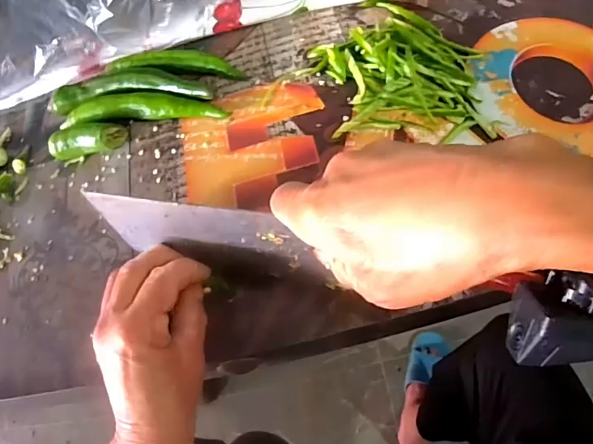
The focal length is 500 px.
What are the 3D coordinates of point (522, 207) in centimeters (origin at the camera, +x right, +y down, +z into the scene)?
(7.1, -0.5, 14.5)

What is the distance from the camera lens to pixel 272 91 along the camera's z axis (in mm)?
381

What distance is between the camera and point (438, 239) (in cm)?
16.2

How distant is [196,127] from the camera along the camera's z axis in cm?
38.3

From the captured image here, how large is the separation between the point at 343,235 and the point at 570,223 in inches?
3.36

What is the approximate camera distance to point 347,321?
291 millimetres

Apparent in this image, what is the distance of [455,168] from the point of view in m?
0.165

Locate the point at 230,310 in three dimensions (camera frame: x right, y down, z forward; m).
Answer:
(-0.042, 0.056, 0.314)

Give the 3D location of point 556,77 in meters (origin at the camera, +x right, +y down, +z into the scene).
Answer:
(0.199, -0.114, 0.335)

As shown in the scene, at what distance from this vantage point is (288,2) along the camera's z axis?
38.9 cm

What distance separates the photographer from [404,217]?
16.9 cm

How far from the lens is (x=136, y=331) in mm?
255

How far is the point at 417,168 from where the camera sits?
0.580 feet
